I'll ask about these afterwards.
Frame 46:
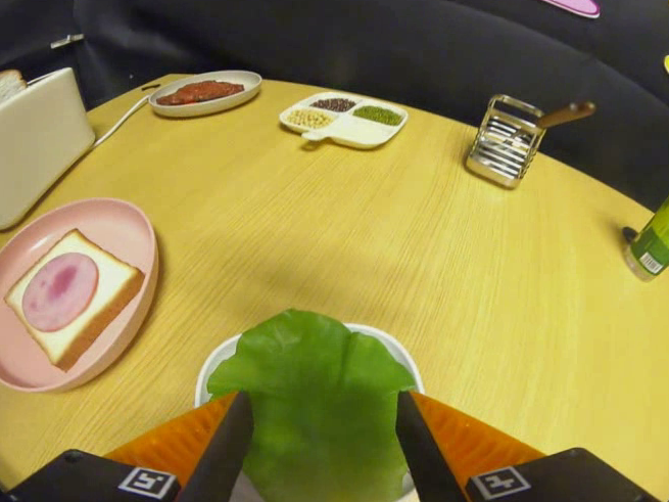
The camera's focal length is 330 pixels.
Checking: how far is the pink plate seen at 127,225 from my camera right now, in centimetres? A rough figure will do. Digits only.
26

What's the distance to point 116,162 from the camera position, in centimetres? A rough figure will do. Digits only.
37

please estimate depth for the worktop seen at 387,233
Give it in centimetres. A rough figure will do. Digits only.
30

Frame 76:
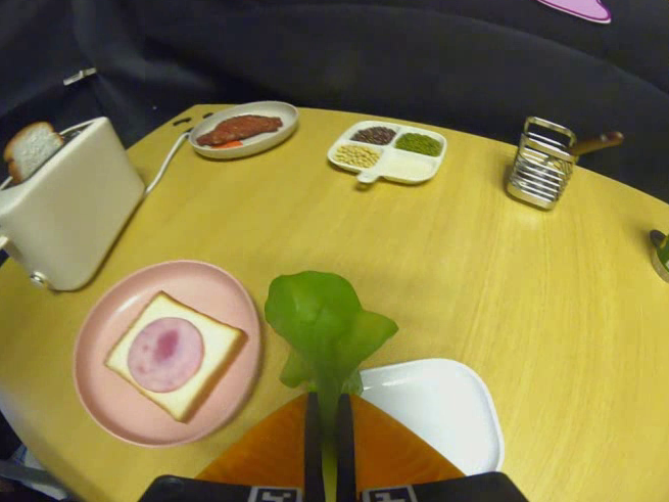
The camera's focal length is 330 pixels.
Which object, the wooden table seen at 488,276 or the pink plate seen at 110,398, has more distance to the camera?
wooden table

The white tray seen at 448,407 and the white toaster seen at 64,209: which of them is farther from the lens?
white toaster

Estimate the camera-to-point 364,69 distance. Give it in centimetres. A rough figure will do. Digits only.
54

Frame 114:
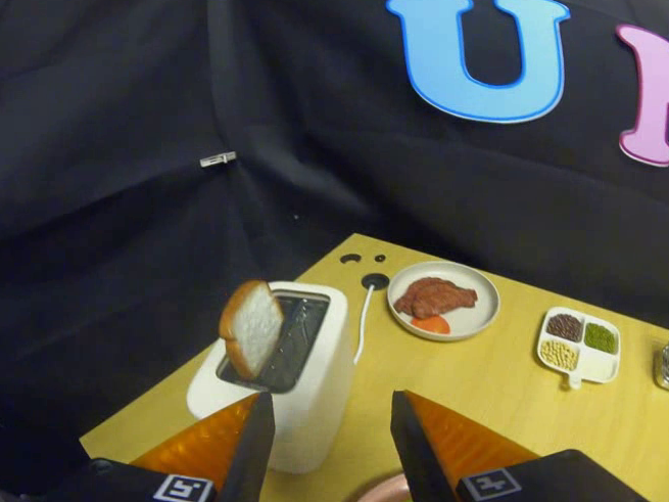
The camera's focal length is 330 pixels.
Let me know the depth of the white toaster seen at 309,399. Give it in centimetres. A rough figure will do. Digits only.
25

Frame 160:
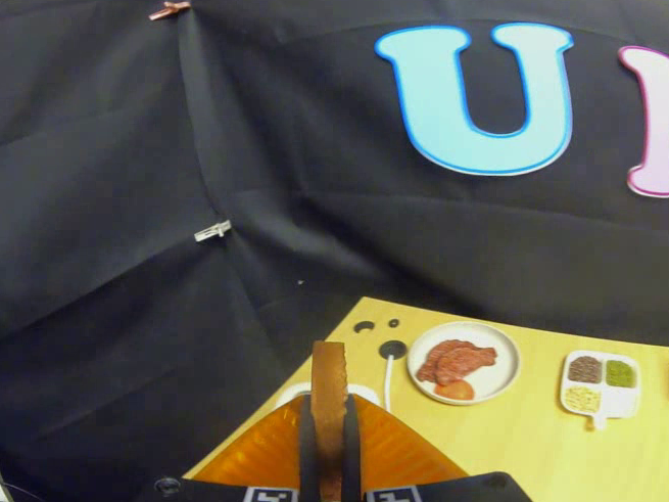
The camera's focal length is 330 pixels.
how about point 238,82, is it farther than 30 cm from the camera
yes

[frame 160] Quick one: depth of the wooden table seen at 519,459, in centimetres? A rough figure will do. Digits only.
32

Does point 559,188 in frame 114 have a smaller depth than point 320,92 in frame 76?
yes

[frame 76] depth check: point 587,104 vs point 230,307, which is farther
point 587,104

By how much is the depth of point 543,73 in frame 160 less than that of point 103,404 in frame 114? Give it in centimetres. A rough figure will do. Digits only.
30

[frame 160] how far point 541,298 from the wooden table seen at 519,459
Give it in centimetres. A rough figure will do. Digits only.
37

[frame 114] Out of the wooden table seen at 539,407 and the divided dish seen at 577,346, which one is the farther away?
divided dish

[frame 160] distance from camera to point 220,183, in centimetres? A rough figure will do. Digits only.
78

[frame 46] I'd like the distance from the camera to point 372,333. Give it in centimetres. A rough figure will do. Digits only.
22

